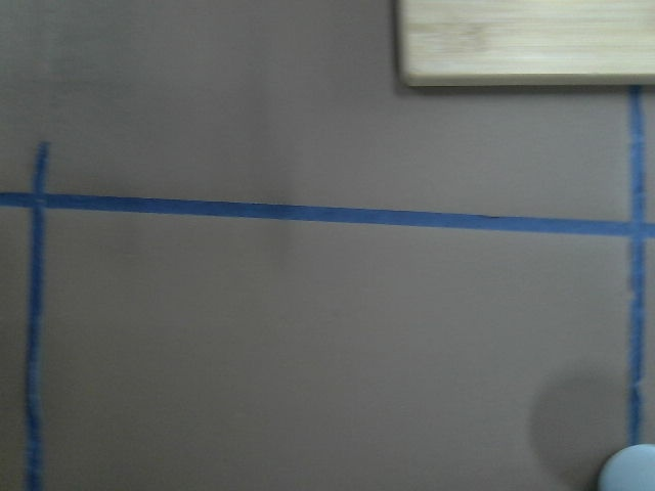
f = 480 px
From the lens, pixel column 217, row 247 is about 32 cm away.
The z-distance from the camera to pixel column 504, row 185 is 32 cm.
Pixel column 292, row 134 appears at a camera distance of 32 cm.
The camera is separated from pixel column 67, row 120 by 32 cm.
The distance from the camera to pixel column 524, row 194 is 32 cm.
